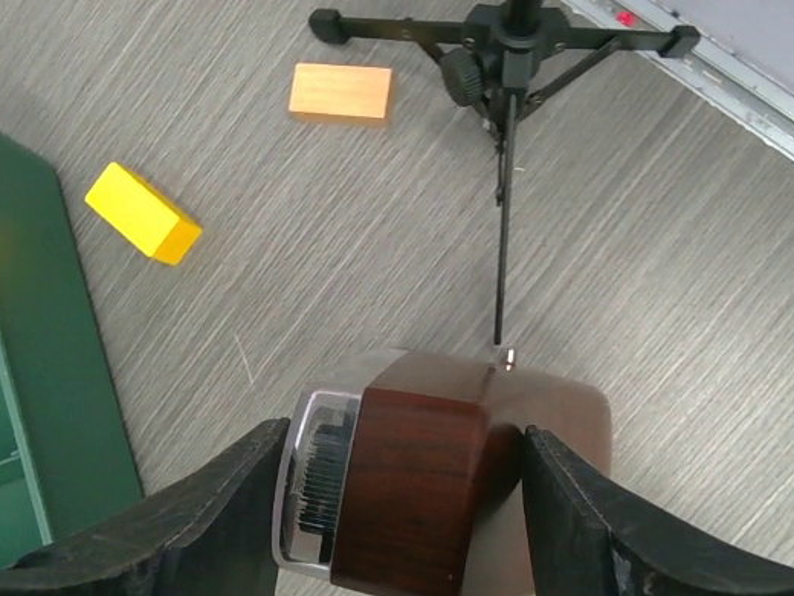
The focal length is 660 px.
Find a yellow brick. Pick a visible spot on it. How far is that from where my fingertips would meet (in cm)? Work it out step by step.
Where the fingertips would meet: pixel (403, 444), depth ≈ 14.9 cm
Yellow brick: pixel (129, 202), depth ≈ 33.0 cm
Ahead = object depth - fingertip depth = 33.0 - 14.9 = 18.1 cm
Right of the fingertips ≈ -14.2 cm
Down from the fingertips ≈ -10.1 cm
Straight-line distance = sqrt(ahead^2 + right^2 + down^2) = sqrt(18.1^2 + (-14.2)^2 + (-10.1)^2) = 25.1 cm
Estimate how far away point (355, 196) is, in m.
0.334
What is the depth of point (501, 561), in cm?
14.2
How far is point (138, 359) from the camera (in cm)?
35.2
